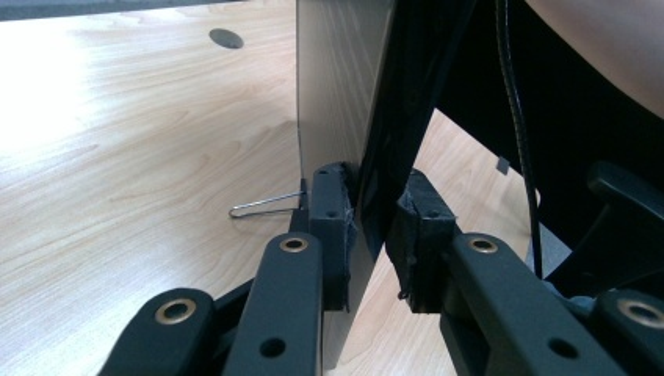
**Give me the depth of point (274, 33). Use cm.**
55.4 centimeters.

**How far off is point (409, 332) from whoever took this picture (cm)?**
31.3 centimeters.

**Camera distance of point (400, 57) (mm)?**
69 millimeters.

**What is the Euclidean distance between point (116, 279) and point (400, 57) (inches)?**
10.3 inches.

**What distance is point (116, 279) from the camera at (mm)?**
245 millimeters.

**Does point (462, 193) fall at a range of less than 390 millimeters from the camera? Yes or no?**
No.

